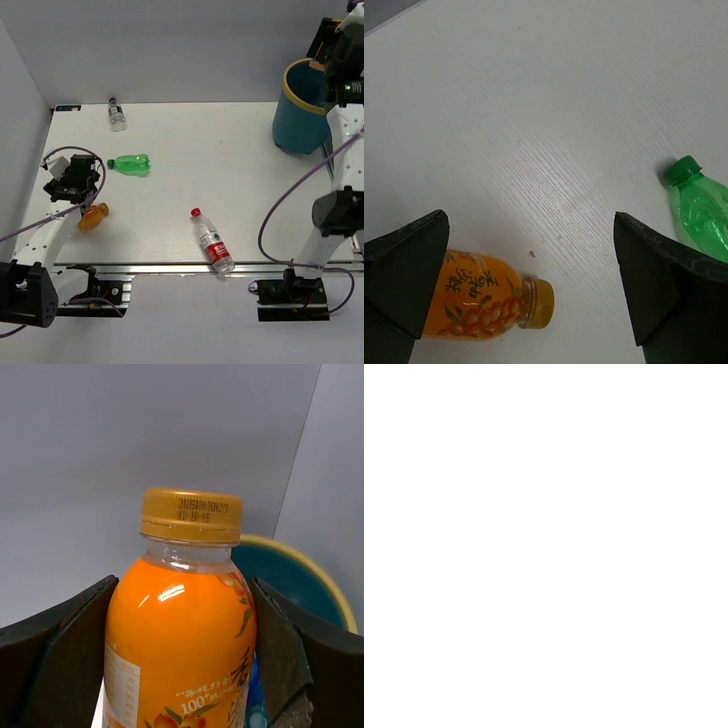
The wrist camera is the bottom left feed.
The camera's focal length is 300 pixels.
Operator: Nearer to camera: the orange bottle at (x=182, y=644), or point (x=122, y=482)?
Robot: Should be the orange bottle at (x=182, y=644).
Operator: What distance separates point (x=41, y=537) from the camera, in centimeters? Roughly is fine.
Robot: 43 centimeters or so.
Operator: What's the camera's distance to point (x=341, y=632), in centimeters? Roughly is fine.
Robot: Roughly 8 centimeters.
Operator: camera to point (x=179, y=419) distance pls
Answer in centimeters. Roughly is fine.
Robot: It's roughly 35 centimeters from the lens.
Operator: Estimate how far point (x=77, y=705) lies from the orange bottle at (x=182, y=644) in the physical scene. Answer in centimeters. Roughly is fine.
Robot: 3 centimeters or so.
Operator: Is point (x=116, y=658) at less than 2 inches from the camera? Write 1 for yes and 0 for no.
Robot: 0
